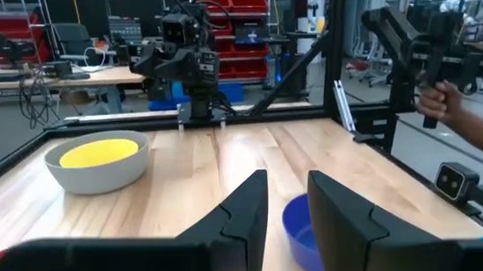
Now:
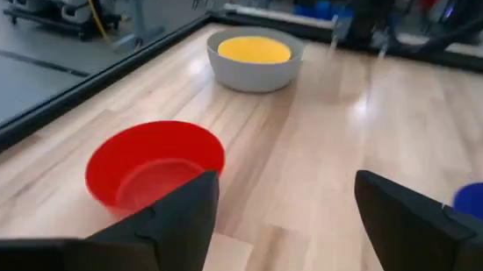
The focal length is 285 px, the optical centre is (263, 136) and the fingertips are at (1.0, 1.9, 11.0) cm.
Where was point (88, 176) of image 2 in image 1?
out of view
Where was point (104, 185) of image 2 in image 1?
out of view
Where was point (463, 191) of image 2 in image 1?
[285, 210]
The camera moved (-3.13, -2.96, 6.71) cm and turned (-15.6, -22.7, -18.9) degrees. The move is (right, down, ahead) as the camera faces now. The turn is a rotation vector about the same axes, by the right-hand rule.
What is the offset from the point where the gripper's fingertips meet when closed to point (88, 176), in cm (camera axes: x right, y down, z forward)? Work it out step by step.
Match in image 1: out of view, so can't triangulate
Estimated depth: about 23.0 cm
Right of the camera: about -14.3 cm
Down from the camera: about 3.3 cm
From the fingertips = (right, down, depth) - fingertips = (-14.3, 3.3, 23.0) - (1.0, 1.9, 11.0) = (-15.3, 1.4, 12.0) cm
Would closing now pinch that exact spot? no
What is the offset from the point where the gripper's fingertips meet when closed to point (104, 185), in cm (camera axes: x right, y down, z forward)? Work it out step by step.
Match in image 1: out of view, so can't triangulate
Estimated depth: about 25.2 cm
Right of the camera = (x - centre x) * depth / focal length = (104 - 263) * 25.2 / 285 = -14.1 cm
Down from the camera = (y - centre y) * depth / focal length = (185 - 136) * 25.2 / 285 = 4.3 cm
From the fingertips = (right, down, depth) - fingertips = (-14.1, 4.3, 25.2) - (1.0, 1.9, 11.0) = (-15.1, 2.4, 14.2) cm
Would closing now pinch that exact spot? no
